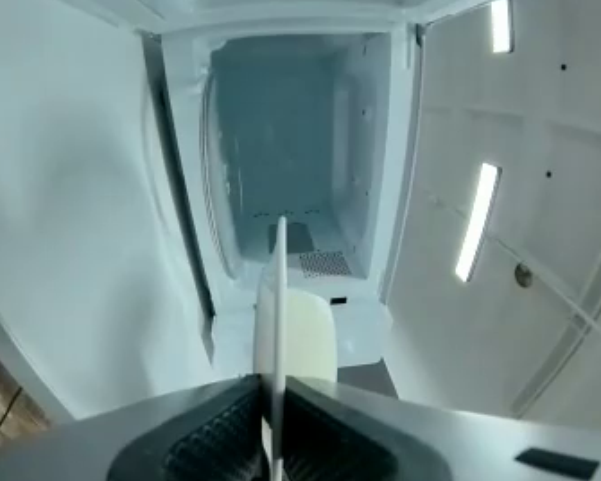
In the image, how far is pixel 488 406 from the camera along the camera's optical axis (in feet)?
6.923

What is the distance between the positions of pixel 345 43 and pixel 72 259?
1.205 ft

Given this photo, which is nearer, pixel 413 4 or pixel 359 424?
pixel 359 424

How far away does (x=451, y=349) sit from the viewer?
8.850 feet

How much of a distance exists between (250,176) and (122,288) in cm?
36.1

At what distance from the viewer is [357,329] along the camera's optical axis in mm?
335

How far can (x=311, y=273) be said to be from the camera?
13.91 inches

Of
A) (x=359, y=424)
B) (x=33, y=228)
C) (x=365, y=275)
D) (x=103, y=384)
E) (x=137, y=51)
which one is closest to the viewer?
(x=359, y=424)

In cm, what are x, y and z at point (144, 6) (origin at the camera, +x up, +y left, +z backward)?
(14.4, 9.2, -11.7)

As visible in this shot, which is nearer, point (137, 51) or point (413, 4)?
point (413, 4)

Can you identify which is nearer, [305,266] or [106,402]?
[106,402]

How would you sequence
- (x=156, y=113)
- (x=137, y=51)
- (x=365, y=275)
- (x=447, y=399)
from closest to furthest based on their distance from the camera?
(x=137, y=51) → (x=156, y=113) → (x=365, y=275) → (x=447, y=399)

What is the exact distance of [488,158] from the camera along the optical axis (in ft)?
9.440

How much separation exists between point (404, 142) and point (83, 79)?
0.887ft

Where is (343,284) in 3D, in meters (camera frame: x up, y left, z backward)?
(-0.055, -0.054, -0.338)

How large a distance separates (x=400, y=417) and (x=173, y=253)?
26.2 cm

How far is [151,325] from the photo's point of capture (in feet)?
0.694

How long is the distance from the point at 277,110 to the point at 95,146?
36.3cm

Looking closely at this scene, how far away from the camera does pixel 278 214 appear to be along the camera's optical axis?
20.02 inches

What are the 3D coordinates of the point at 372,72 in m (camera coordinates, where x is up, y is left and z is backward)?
(0.179, -0.080, -0.261)

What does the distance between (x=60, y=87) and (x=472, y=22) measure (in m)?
4.352

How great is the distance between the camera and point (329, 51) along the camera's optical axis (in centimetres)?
36.1

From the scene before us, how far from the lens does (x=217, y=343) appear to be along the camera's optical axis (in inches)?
12.77
